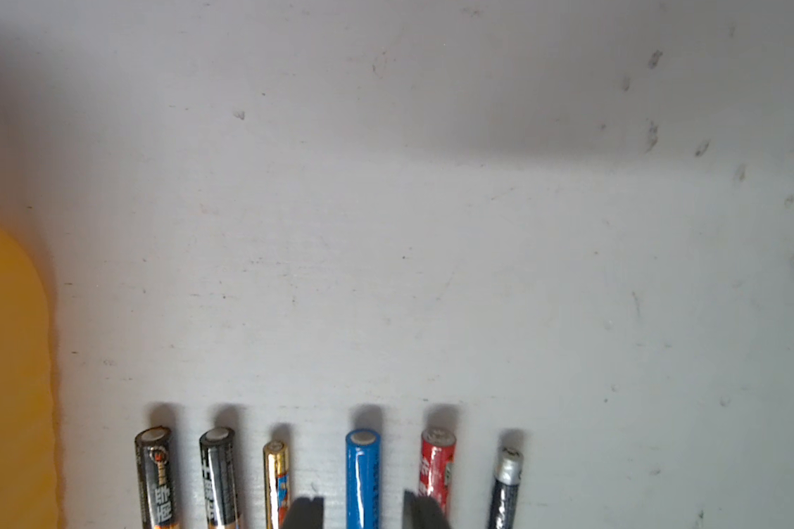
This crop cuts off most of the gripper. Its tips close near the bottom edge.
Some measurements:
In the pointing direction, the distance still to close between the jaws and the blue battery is 6.3 cm.
